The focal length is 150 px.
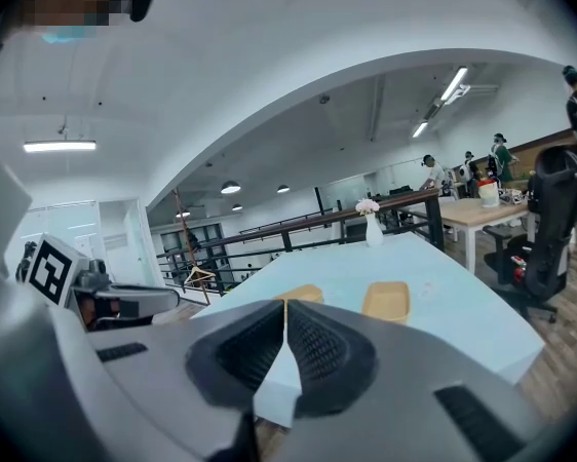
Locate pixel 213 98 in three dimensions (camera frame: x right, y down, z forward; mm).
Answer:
(-959, -1688, 1475)

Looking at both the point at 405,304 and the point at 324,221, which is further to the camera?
the point at 324,221

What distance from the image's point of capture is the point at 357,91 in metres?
2.69

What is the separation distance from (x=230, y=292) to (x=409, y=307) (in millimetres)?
742

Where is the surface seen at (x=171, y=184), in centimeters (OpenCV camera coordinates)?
(-202.2, -79.5, 224.7)

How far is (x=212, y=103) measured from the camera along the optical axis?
1496 mm

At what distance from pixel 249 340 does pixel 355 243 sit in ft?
3.60

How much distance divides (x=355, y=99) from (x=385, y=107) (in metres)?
1.08

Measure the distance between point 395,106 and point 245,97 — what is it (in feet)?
14.52

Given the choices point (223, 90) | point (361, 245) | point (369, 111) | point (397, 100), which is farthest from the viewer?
point (369, 111)

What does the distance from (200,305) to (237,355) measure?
2930 millimetres

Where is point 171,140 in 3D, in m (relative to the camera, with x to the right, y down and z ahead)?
(-1.941, -1.499, 1.979)

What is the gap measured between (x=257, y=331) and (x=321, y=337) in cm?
3.1

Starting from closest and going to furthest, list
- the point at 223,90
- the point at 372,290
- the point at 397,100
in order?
the point at 372,290 < the point at 223,90 < the point at 397,100

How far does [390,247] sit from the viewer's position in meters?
0.77

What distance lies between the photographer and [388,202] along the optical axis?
102.4 centimetres

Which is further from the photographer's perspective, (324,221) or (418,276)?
(324,221)

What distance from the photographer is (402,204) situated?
38.71 inches

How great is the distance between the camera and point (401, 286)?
14.90 inches

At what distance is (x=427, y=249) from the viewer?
1.894 ft

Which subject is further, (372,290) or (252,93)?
(252,93)

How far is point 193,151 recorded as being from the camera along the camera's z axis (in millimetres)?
1758

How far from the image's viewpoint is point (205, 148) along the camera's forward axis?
64.54 inches
